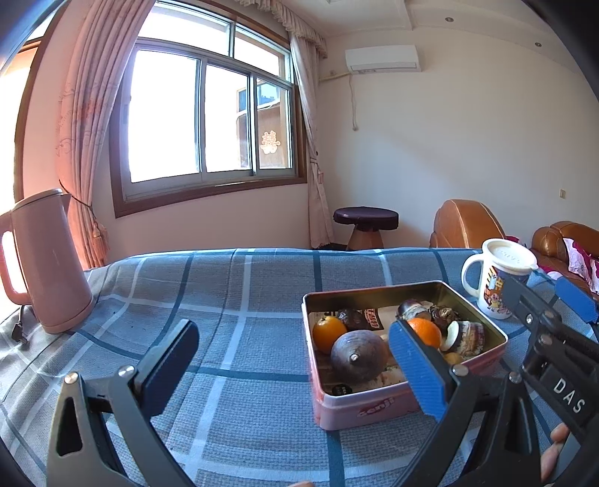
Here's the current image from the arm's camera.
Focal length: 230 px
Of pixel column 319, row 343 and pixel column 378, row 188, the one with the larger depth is pixel column 378, row 188.
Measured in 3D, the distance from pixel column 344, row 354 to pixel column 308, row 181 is 230 cm.
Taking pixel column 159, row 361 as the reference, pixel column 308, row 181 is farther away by 224 cm.
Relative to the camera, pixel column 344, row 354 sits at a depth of 18 cm.
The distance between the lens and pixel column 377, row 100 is 190 cm.
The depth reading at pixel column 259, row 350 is 24 cm.
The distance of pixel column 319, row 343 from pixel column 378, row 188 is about 236 cm.
